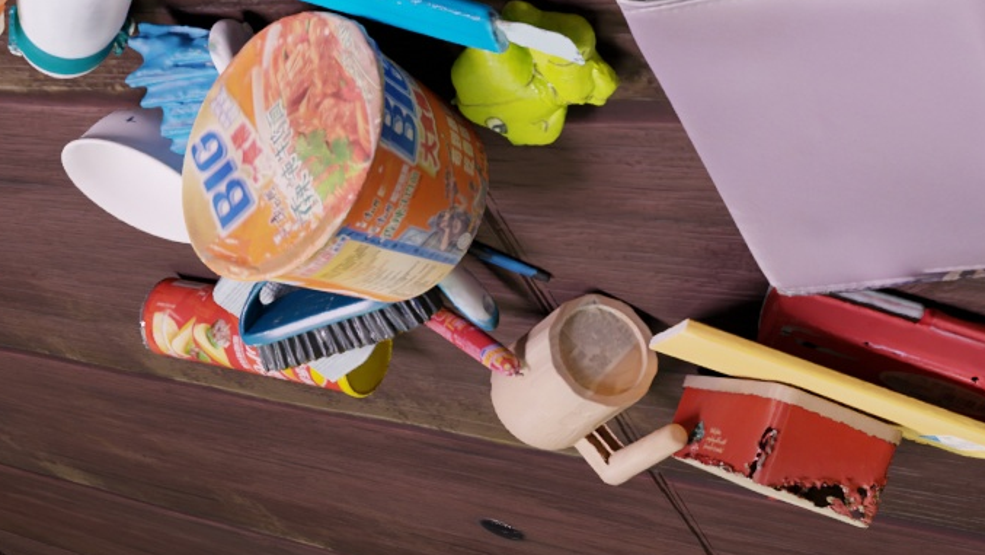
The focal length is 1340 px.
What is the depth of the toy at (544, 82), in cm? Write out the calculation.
Edges: (581, 15), (480, 126)
Actual span across the view ≈ 7.8 cm
Span in the image = √((581 − 480)² + (126 − 15)²) = 150 px
Depth = focal length × actual span / span in the image = 1340 × 7.8 / 150 = 69.7 cm
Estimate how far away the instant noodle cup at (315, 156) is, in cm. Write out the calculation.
Edges: (183, 158), (486, 158)
Actual span across the view ≈ 16.7 cm
Span in the image = 486 − 183 = 303 px
Depth = focal length × actual span / span in the image = 1340 × 16.7 / 303 = 73.9 cm
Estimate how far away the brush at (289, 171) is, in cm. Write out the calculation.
Edges: (142, 26), (492, 326)
Actual span across the view ≈ 29.7 cm
Span in the image = √((492 − 142)² + (326 − 26)²) = 461 px
Depth = focal length × actual span / span in the image = 1340 × 29.7 / 461 = 86.3 cm
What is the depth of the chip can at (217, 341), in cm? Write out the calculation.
Edges: (142, 307), (391, 360)
Actual span across the view ≈ 21.1 cm
Span in the image = √((391 − 142)² + (360 − 307)²) = 255 px
Depth = focal length × actual span / span in the image = 1340 × 21.1 / 255 = 110.9 cm
